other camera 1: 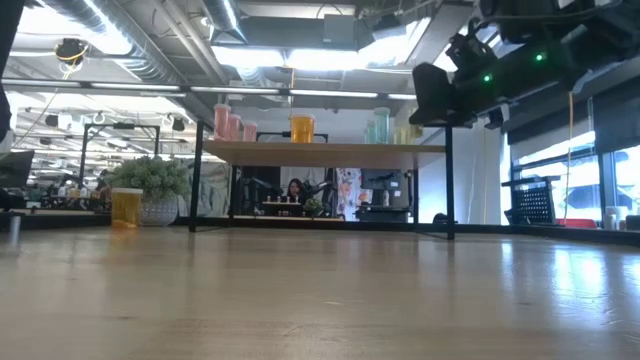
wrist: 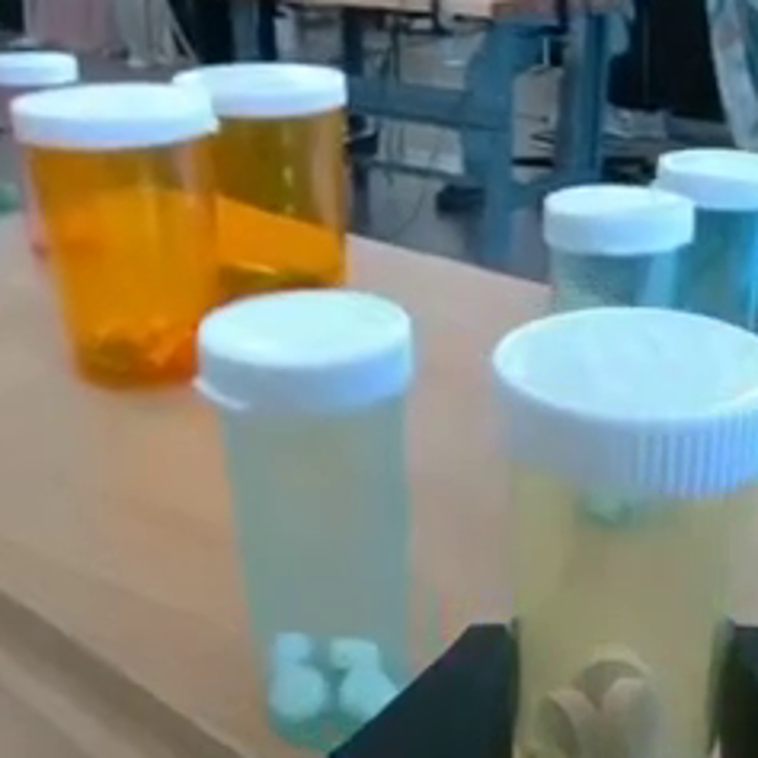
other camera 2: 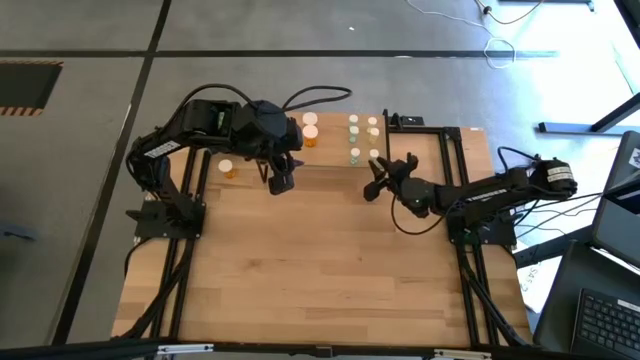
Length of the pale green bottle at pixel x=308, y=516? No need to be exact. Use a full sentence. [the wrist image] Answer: A ruler laid along the pale green bottle at pixel x=308, y=516 would read about 67 millimeters.
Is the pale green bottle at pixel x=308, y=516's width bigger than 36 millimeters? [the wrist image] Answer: No.
